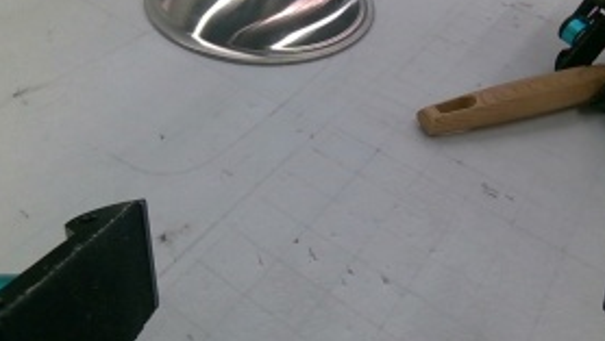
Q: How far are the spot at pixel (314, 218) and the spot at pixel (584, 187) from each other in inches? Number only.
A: 5.4
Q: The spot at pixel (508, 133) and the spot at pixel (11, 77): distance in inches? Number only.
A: 10.3
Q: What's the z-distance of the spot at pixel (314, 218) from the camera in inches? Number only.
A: 8.0
